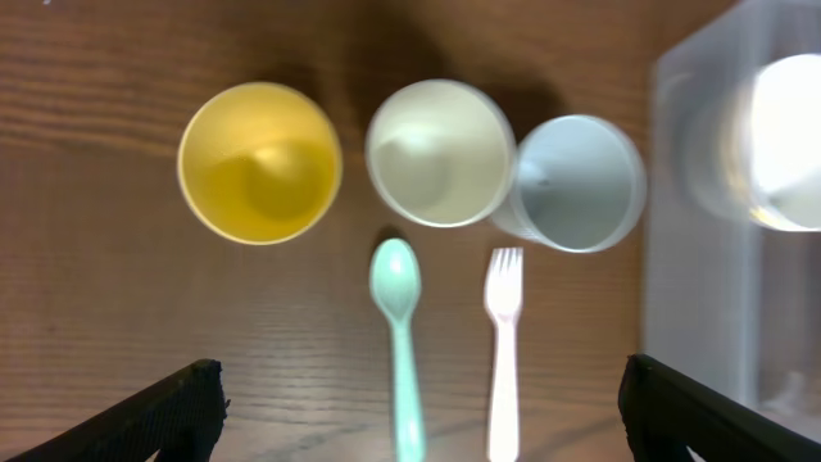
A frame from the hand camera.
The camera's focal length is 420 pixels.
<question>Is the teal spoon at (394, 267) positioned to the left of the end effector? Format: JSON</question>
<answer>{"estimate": true}</answer>
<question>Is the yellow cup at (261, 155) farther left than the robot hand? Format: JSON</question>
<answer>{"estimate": true}</answer>
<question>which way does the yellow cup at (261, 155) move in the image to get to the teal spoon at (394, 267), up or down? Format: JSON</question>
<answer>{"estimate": "down"}</answer>
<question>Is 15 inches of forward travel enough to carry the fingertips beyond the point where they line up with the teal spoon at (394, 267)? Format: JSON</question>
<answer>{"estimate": true}</answer>
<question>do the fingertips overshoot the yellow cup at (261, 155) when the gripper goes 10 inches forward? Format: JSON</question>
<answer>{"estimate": true}</answer>
